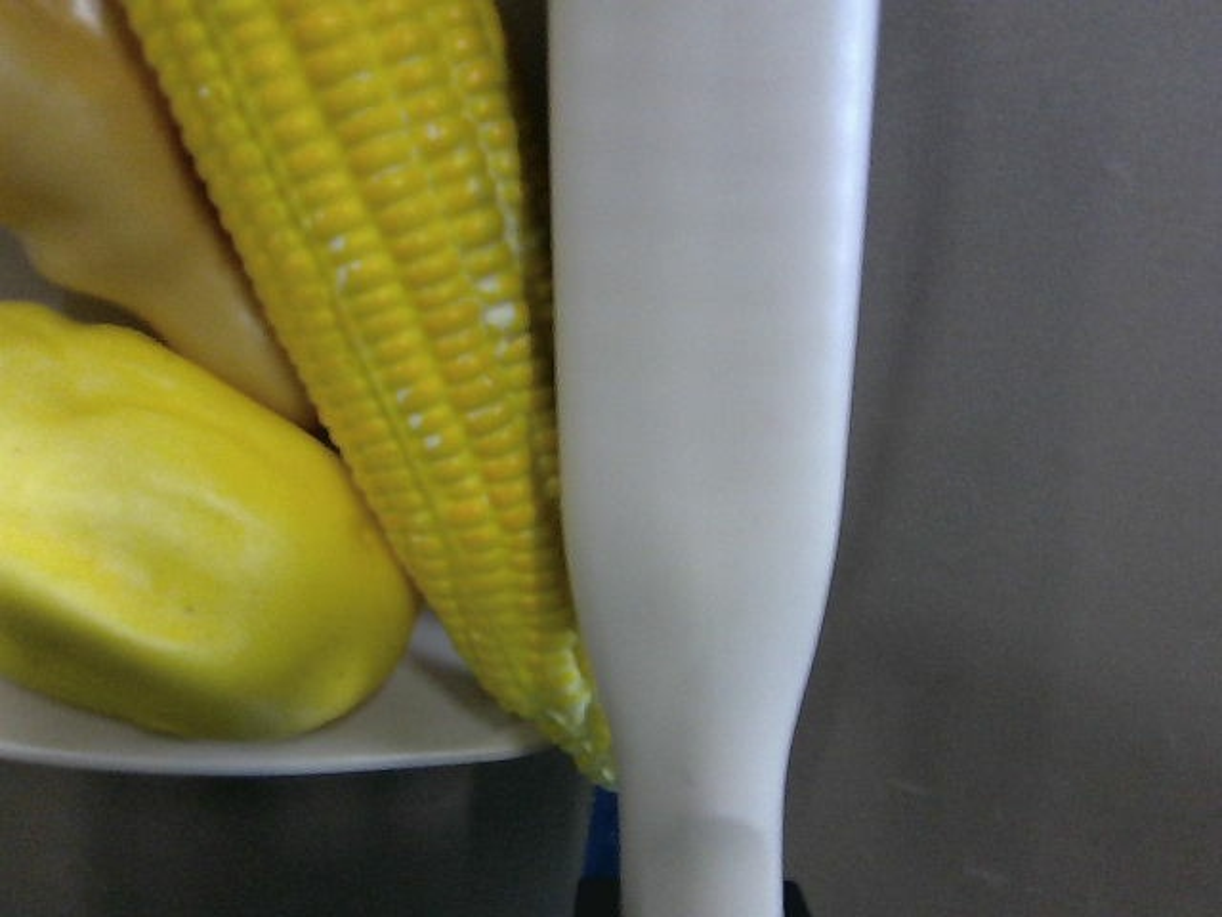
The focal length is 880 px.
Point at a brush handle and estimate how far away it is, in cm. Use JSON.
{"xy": [711, 119], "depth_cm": 9.8}
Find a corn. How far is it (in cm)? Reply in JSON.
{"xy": [350, 132], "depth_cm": 11.6}
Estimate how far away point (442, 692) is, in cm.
16.7
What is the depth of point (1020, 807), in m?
0.21
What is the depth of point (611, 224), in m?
0.10
